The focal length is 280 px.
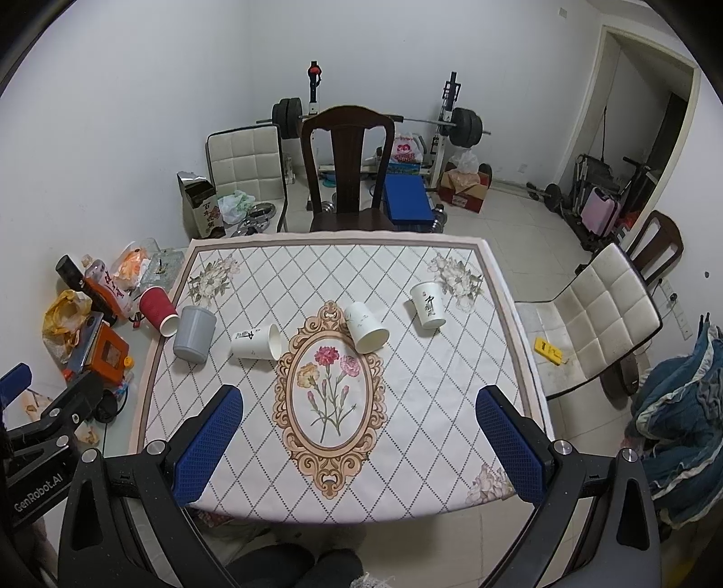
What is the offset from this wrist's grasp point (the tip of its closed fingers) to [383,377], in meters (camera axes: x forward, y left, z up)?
(0.402, -0.046, -0.100)

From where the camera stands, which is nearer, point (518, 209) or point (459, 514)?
point (459, 514)

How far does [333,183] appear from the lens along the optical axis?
2.237 meters

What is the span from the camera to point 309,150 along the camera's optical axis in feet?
3.548

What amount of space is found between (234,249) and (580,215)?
9.843ft

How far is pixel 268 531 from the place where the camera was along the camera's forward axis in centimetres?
79.3

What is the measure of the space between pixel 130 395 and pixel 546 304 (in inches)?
57.97

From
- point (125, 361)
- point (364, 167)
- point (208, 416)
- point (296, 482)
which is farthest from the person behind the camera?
point (364, 167)

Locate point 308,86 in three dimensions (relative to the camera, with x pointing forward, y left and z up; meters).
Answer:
(1.596, 0.384, 1.663)

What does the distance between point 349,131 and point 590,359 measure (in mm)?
1378

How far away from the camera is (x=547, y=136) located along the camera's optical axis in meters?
1.853

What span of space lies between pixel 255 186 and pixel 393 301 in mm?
1100

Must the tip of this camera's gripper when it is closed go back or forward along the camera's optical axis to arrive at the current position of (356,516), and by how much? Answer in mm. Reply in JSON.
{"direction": "forward", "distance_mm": 247}

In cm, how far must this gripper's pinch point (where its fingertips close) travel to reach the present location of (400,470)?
39.6

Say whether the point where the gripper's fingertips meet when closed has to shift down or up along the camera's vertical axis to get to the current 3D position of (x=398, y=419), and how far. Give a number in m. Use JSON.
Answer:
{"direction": "down", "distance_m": 0.171}

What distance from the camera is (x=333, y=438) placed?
45.8cm

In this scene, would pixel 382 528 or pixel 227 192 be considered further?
pixel 227 192

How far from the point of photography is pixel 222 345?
0.552 metres

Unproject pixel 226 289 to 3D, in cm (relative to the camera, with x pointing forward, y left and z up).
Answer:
(63.9, 33.1, 4.5)

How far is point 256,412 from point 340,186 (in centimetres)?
108.0

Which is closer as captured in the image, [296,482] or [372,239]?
[296,482]

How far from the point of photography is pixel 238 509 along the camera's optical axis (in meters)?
0.364

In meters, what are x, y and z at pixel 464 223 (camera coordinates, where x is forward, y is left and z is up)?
(1.979, -0.814, 0.647)

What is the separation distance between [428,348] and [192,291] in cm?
59.4

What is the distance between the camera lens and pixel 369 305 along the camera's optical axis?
24.69 inches

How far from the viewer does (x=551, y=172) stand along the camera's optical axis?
2191 millimetres

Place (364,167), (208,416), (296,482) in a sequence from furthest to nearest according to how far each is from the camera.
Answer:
(364,167) → (296,482) → (208,416)
